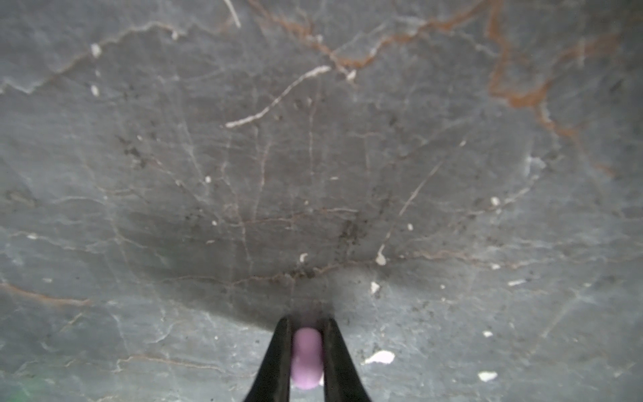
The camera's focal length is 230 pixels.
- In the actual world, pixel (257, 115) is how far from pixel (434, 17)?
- Roughly 51 millimeters.
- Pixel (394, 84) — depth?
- Roughly 61 millimeters.
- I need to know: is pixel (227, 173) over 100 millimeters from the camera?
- No.
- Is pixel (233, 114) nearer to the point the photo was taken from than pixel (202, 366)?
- Yes.
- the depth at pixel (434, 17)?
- Roughly 55 millimeters.
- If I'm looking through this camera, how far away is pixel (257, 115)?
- Roughly 65 millimeters.
